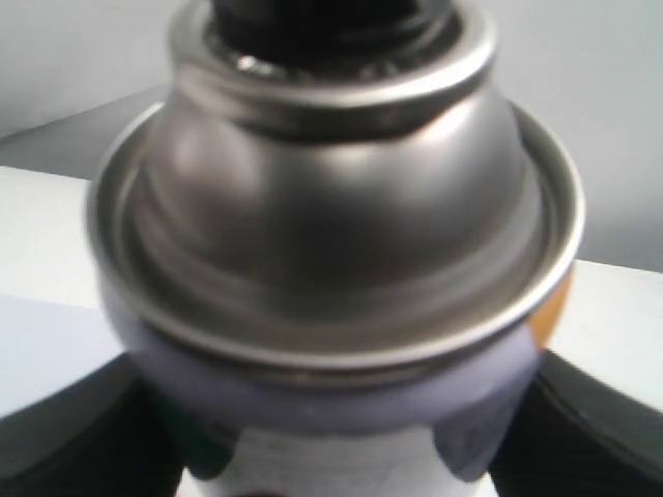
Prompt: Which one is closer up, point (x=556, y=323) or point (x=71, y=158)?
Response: point (x=556, y=323)

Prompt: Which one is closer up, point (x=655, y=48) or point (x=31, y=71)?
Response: point (x=655, y=48)

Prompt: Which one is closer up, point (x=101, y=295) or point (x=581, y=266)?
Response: point (x=101, y=295)

